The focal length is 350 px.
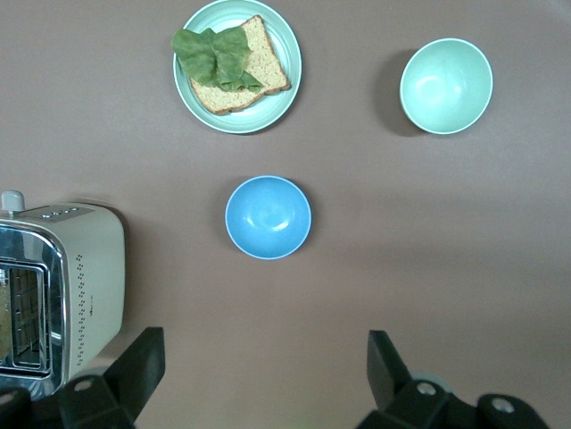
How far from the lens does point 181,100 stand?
0.57 m

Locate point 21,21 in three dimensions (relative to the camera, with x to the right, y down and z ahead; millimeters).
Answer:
(-427, -316, 552)

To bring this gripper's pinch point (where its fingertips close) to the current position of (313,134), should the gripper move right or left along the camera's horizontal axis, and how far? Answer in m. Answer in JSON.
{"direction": "right", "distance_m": 0.052}

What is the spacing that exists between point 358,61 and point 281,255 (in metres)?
0.34

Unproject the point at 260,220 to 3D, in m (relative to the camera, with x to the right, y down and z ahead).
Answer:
(-0.047, 0.003, 0.596)

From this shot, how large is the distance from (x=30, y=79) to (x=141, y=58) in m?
0.19

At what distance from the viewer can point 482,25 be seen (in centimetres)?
53.9

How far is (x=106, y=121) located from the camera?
577 millimetres

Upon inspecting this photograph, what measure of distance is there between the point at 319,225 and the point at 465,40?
377mm

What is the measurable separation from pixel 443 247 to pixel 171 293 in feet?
1.62

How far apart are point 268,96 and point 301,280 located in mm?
319

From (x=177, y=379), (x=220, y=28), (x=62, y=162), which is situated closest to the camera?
(x=220, y=28)

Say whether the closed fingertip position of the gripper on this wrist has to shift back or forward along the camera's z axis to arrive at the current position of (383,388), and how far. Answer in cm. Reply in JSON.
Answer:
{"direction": "back", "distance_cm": 4.1}

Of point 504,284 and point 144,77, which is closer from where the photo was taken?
point 144,77

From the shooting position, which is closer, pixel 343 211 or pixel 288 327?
pixel 343 211

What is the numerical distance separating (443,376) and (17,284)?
712 millimetres

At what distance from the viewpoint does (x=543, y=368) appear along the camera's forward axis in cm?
63.4

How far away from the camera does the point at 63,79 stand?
1.859ft

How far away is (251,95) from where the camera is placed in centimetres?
54.2

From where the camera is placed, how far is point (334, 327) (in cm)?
63.3

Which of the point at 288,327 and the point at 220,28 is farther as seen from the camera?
the point at 288,327

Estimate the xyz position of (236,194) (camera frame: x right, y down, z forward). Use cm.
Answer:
(-8.2, -3.8, 55.4)

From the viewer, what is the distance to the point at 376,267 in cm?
61.1

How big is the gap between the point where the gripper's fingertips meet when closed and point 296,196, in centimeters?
42.0

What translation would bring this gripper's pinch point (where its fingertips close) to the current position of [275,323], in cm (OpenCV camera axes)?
(-1.4, 13.0, 47.0)

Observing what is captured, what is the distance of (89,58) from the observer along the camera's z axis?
56.0cm

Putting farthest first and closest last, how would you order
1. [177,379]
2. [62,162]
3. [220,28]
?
[177,379], [62,162], [220,28]
